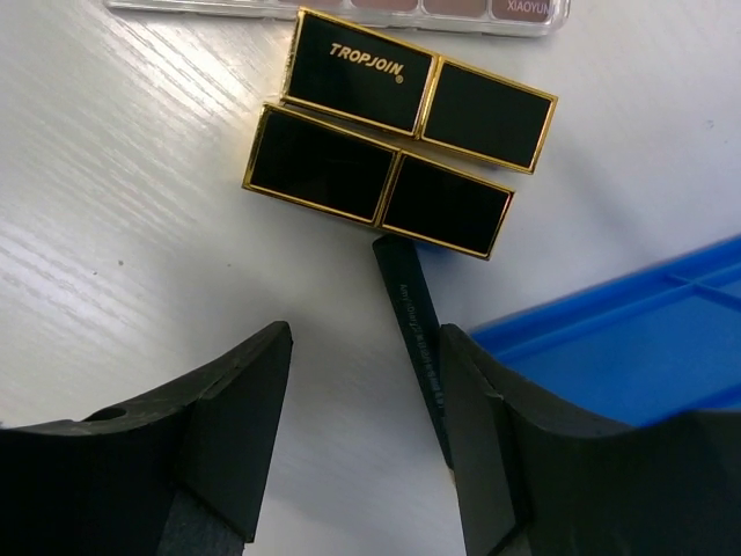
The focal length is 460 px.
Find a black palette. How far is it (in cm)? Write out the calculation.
Pixel: (351, 72)
Edges: (291, 54), (426, 91)
Apparent span = sqrt((426 - 291)**2 + (91 - 54)**2) = 140 px
Physical span ~ 3.5 cm
Distance = focal length * physical span / apparent span = 460 * 3.5 / 140 = 11.5 cm
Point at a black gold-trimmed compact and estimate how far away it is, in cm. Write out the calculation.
Pixel: (309, 162)
Edges: (254, 145), (503, 218)
Apparent span = sqrt((503 - 254)**2 + (218 - 145)**2) = 259 px
Physical span ~ 7.2 cm
Distance = focal length * physical span / apparent span = 460 * 7.2 / 259 = 12.8 cm
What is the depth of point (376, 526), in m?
0.18
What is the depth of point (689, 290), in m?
0.16
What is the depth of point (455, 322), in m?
0.16
